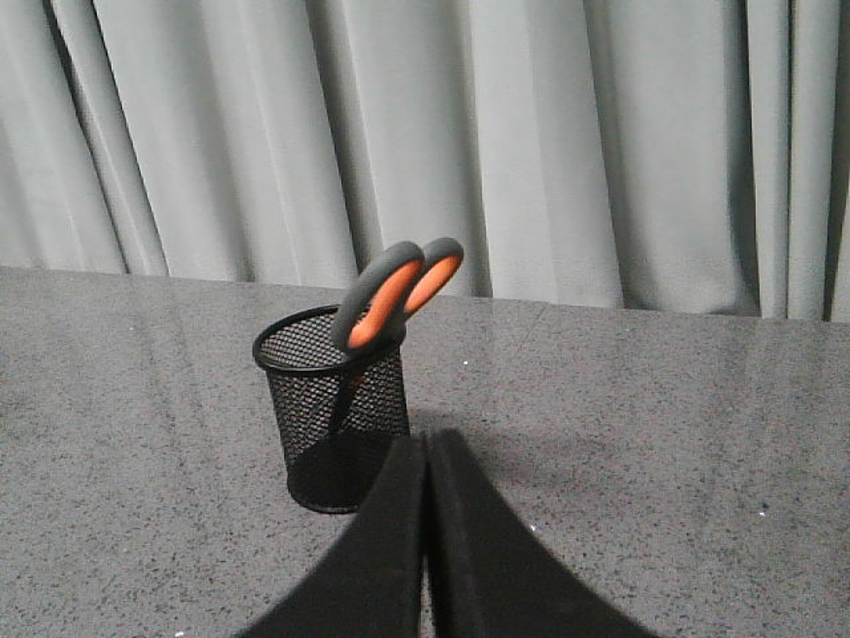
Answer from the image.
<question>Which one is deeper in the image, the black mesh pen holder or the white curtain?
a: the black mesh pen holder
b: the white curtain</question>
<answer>b: the white curtain</answer>
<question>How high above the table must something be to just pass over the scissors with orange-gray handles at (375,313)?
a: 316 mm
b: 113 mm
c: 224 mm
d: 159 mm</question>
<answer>d: 159 mm</answer>
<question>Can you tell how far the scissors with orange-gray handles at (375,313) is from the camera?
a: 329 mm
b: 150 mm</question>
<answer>a: 329 mm</answer>
